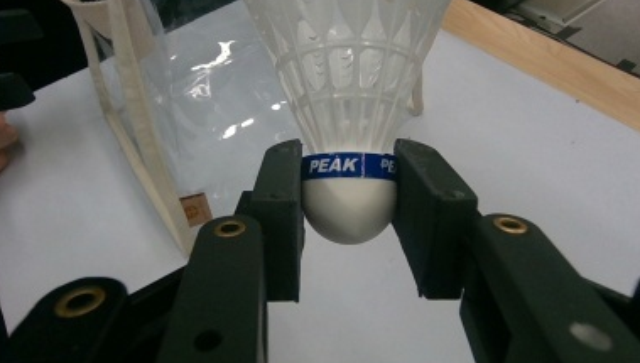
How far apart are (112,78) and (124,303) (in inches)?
17.33

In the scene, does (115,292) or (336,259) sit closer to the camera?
(115,292)

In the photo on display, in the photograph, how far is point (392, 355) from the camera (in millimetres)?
238

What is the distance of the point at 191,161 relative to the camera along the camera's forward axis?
0.348m

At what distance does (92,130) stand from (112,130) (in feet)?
0.086

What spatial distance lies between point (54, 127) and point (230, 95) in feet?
0.606

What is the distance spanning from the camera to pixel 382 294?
0.855 feet

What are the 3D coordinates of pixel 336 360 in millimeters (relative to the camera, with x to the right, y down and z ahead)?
(11, 117, 239)

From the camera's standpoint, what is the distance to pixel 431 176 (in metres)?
0.086

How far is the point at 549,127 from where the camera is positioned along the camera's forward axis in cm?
33.2

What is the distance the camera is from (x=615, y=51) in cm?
144.3

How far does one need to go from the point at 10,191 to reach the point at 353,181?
38.1 centimetres

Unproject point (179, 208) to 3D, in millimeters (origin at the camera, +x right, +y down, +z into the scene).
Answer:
(-96, 19, 253)

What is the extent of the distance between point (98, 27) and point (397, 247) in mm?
241

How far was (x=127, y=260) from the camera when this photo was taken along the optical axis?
0.956 ft

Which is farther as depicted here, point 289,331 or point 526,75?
point 526,75

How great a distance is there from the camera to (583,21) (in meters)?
1.565

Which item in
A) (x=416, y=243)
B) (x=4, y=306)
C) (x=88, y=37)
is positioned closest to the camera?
(x=416, y=243)

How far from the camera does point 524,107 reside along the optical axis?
1.141 feet

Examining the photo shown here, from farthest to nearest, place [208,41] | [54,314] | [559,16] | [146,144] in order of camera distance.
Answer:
[559,16] > [208,41] > [146,144] > [54,314]

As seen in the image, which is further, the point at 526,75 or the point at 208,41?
the point at 208,41

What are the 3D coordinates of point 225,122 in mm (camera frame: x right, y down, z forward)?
(-96, -60, 372)
